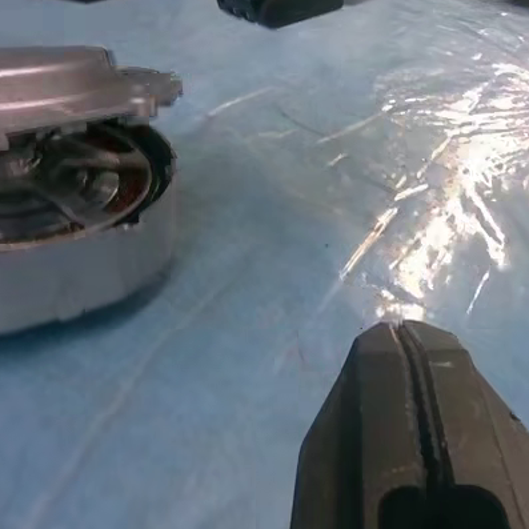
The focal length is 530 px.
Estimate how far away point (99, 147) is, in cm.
15.4
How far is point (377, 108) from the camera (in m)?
0.312
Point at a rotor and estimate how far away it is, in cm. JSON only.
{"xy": [35, 196], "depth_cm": 13.4}
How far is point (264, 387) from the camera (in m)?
0.144
